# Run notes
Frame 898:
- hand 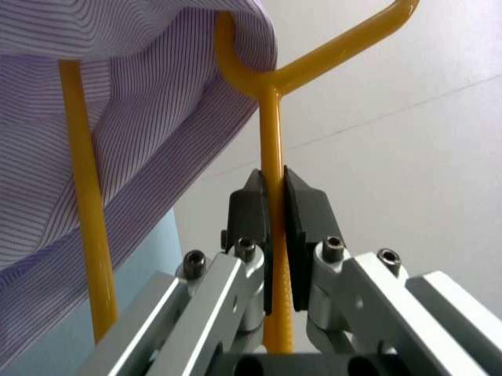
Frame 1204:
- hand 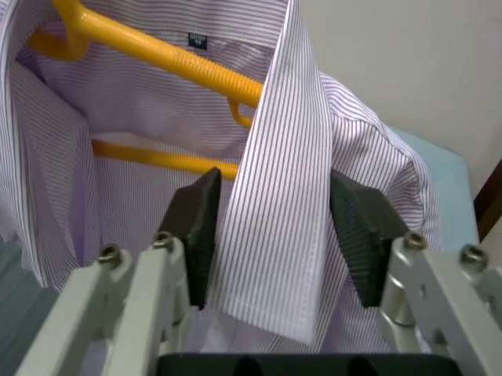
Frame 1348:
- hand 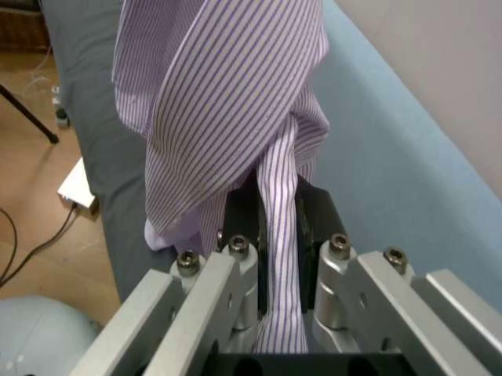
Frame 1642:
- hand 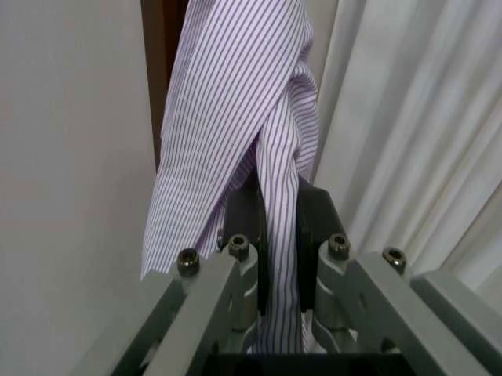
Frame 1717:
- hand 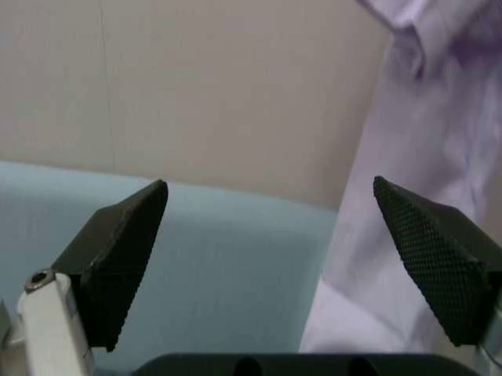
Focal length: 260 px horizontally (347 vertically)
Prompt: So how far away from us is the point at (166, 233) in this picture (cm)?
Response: 60.3 cm

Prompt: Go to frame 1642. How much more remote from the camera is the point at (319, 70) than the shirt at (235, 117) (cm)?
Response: 37.7 cm

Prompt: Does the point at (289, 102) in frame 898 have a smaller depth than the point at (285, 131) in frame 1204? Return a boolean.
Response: false

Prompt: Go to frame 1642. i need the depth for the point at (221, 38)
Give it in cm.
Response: 12.3 cm

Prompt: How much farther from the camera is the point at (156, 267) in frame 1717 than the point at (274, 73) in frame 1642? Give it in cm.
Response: 50.8 cm

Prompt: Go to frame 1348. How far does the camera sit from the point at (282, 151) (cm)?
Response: 12.1 cm

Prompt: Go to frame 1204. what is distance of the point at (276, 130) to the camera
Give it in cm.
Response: 12.7 cm

